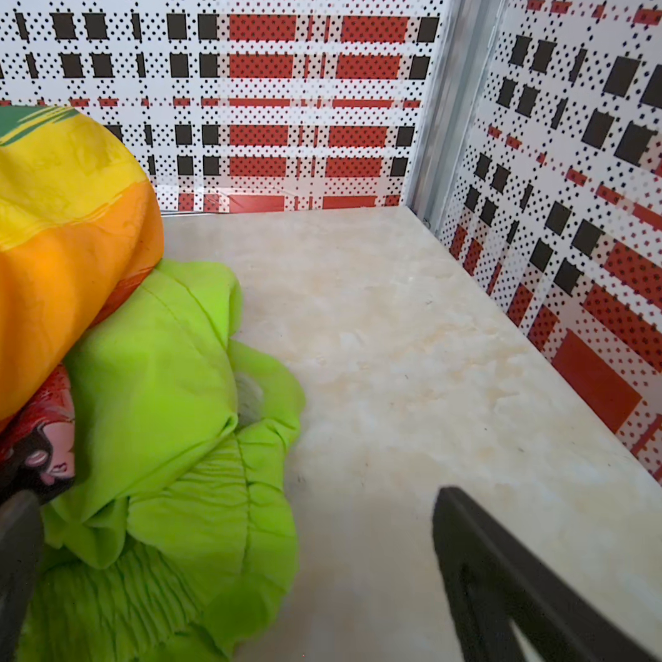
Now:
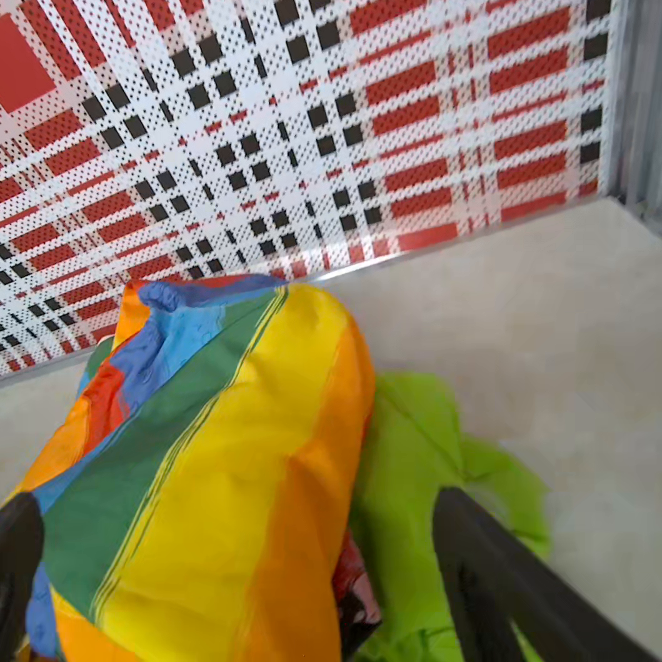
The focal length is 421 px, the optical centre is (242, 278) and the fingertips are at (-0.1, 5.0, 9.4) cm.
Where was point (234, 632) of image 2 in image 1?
out of view
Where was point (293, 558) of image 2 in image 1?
out of view
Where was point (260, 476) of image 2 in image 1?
out of view
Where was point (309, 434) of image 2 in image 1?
[43, 228]
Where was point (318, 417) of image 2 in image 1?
[66, 224]
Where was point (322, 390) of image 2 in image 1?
[84, 215]
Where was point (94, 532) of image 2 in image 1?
out of view
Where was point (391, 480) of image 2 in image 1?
[141, 329]
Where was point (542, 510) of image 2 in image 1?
[298, 407]
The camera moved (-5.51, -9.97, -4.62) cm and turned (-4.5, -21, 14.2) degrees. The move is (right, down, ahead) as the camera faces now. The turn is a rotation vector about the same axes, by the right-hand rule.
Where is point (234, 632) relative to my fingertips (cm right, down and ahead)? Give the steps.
Match in image 1: out of view, so can't triangulate
Depth by eye: about 15.8 cm
Right of the camera: about -0.3 cm
Down from the camera: about 12.5 cm
Offset = (right, down, depth) - fingertips = (-0.3, 12.5, 15.8) - (-0.1, 5.0, 9.4) = (-0.2, 7.5, 6.4) cm
Would closing now pinch that exact spot? no
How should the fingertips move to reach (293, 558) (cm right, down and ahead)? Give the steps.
Match in image 1: out of view, so can't triangulate
Depth by eye: about 18.6 cm
Right of the camera: about 2.2 cm
Down from the camera: about 11.6 cm
Offset = (right, down, depth) - fingertips = (2.2, 11.6, 18.6) - (-0.1, 5.0, 9.4) = (2.3, 6.6, 9.2) cm
Would closing now pinch that exact spot? no
